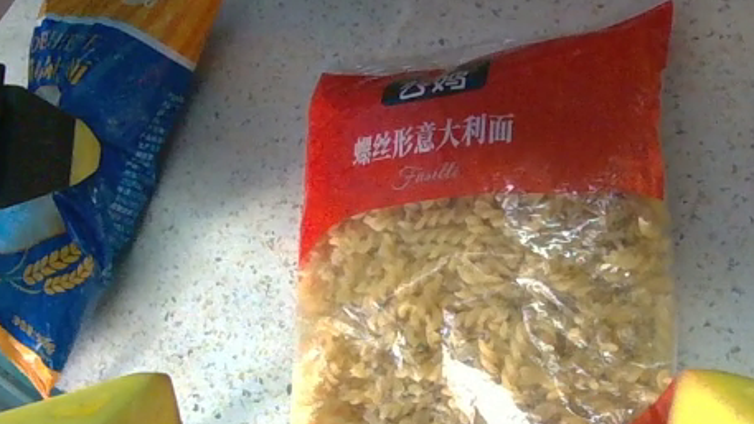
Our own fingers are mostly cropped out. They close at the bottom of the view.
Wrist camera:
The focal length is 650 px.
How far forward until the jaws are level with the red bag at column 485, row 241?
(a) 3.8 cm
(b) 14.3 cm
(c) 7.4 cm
b
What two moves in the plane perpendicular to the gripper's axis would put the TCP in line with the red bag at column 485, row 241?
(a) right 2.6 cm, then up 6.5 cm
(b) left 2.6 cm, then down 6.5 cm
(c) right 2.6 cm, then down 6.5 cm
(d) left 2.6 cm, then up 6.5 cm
c
